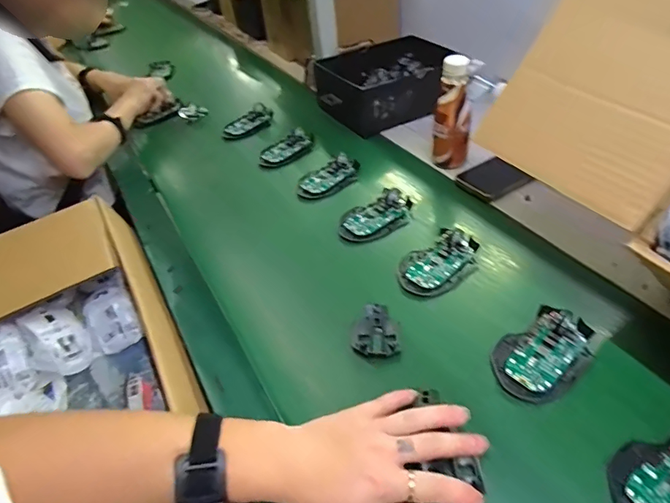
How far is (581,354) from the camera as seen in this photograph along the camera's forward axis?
45.5 cm

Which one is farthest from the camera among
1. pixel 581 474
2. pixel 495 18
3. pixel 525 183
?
pixel 495 18

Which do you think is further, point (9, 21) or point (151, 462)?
point (9, 21)

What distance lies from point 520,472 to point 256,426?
23.3 cm

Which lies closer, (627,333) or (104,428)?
(104,428)

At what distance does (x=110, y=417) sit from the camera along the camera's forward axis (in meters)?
0.338

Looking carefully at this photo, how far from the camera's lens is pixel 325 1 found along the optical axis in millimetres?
851

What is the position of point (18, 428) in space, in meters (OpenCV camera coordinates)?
(-0.224, 0.126, 0.320)

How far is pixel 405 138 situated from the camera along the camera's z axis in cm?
84.7

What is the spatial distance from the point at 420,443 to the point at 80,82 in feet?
3.440

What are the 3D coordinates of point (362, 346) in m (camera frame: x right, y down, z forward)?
(0.029, 0.102, 0.485)

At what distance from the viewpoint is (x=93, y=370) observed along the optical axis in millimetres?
551

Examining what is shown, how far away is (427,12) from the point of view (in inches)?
40.83

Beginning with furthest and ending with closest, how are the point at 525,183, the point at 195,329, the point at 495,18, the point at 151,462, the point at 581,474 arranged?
the point at 495,18 → the point at 525,183 → the point at 195,329 → the point at 581,474 → the point at 151,462

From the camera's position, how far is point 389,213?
644 millimetres

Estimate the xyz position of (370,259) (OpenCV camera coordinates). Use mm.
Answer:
(49, 11, 633)

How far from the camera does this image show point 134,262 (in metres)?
0.594

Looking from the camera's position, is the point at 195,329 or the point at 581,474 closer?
the point at 581,474

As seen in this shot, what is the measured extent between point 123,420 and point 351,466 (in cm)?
17.5

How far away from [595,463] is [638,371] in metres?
0.112

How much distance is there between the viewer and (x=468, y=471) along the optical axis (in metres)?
0.384

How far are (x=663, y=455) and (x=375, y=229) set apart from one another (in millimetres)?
386

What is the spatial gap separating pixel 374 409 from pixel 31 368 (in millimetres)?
422
